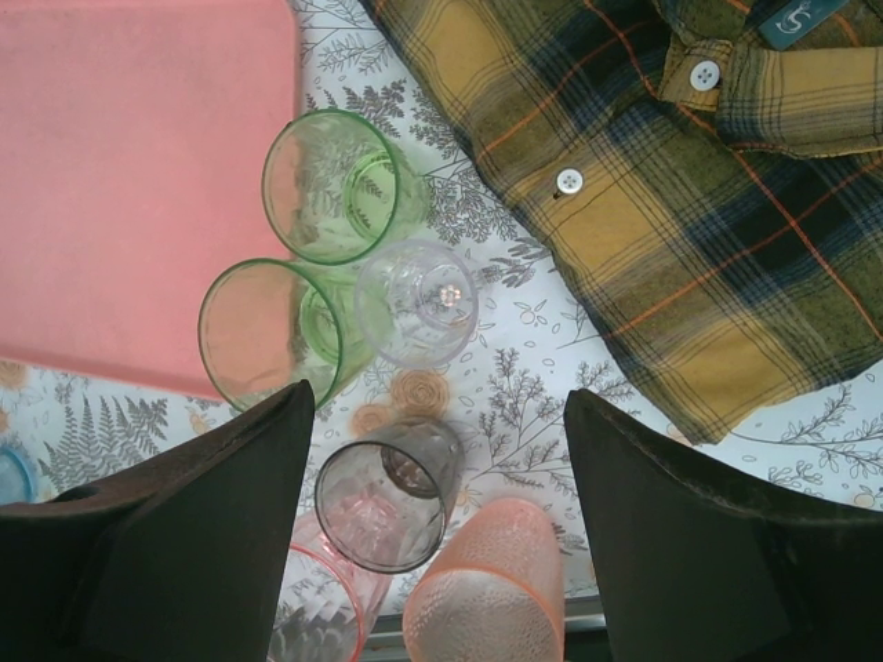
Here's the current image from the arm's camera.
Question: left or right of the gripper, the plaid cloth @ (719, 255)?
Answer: My answer: right.

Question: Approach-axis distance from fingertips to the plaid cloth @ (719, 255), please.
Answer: The plaid cloth @ (719, 255) is 111 millimeters ahead.

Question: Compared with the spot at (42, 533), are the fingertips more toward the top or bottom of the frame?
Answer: The fingertips are nearer the top of the frame than the spot at (42, 533).

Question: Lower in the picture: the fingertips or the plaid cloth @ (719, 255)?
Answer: In the picture, the fingertips appear lower than the plaid cloth @ (719, 255).

